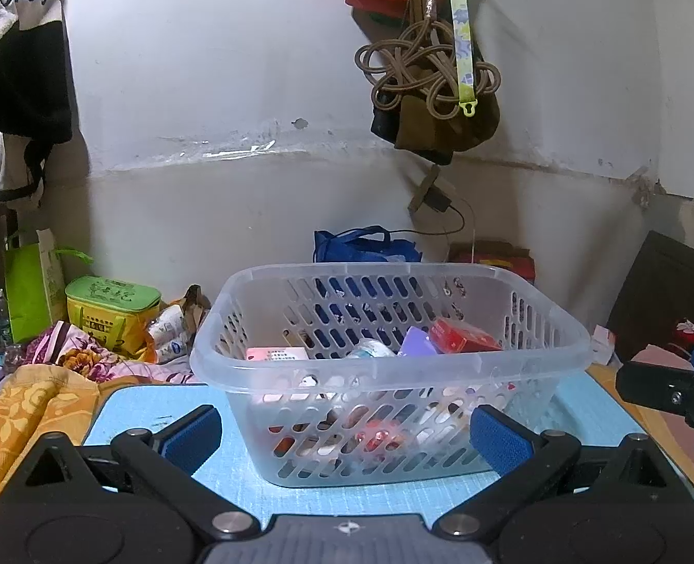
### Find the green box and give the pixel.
113,306

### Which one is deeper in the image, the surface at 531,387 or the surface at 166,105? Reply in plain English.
Ranking the surface at 166,105 and the surface at 531,387 by depth, the farther comes out as the surface at 166,105.

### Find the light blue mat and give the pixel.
294,497

